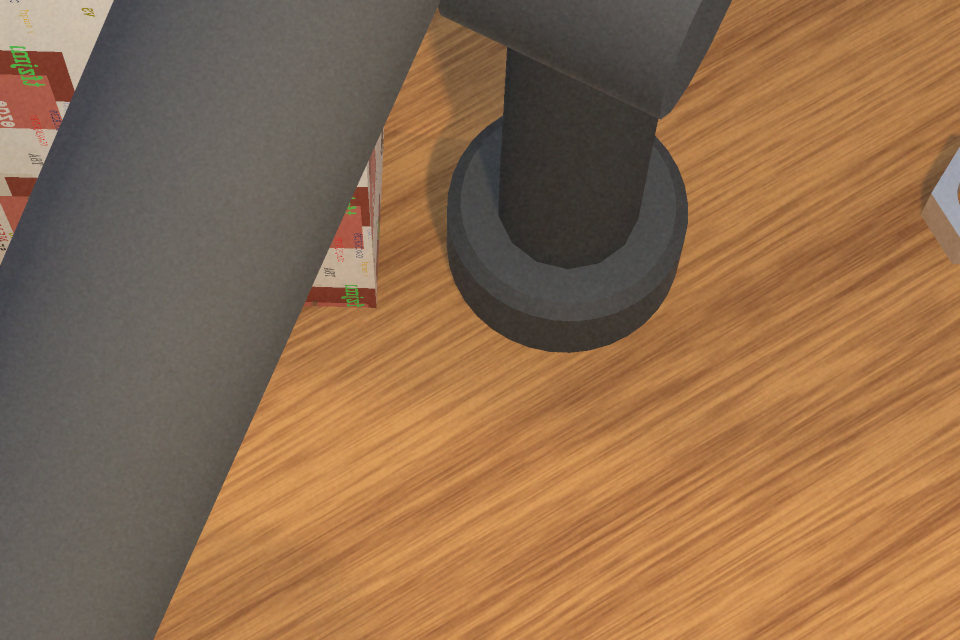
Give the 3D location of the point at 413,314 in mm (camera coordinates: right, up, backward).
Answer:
(-20, 2, -712)

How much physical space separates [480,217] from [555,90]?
11.5cm

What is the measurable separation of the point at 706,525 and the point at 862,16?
0.589 feet

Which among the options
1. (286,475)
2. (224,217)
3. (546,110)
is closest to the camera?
(224,217)

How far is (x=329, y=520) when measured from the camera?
0.688 m

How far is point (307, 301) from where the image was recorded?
0.708 m

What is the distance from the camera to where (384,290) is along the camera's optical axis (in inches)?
28.12

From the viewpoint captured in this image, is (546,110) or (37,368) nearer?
(37,368)

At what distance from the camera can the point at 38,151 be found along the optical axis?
61.0cm

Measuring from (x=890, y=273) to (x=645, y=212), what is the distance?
3.40 inches

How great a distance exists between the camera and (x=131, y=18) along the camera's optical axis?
31.4 cm

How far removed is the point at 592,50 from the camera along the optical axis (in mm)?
537

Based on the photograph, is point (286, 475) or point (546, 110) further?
point (286, 475)

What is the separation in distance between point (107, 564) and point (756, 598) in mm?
387

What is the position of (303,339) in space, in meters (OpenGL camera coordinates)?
(-0.054, -0.006, -0.708)

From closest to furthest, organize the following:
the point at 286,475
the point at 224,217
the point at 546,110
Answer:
the point at 224,217
the point at 546,110
the point at 286,475

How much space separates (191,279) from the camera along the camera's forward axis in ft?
1.028

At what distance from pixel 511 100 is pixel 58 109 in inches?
4.59

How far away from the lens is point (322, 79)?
0.311 metres

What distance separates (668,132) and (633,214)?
74 mm

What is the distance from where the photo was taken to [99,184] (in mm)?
314

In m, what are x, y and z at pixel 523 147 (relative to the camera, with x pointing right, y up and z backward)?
(0.012, 0.046, -0.619)

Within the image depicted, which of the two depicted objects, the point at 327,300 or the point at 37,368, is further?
the point at 327,300
